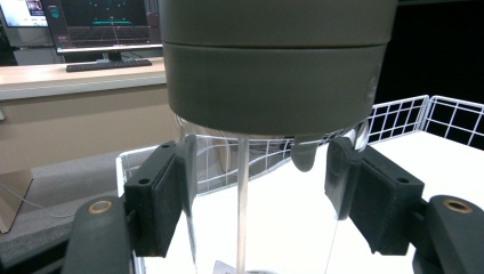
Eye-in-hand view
Question: how far away is the spot at pixel (18, 58) from the spot at pixel (117, 37)
[feet]
Answer: approximately 10.0 feet

Question: how far is it the lid at (274, 63) to the spot at pixel (303, 189)
[feet]
Answer: approximately 0.1 feet

Question: how far away is the spot at pixel (34, 71) from the camera in this shot
[feet]
Answer: approximately 4.3 feet

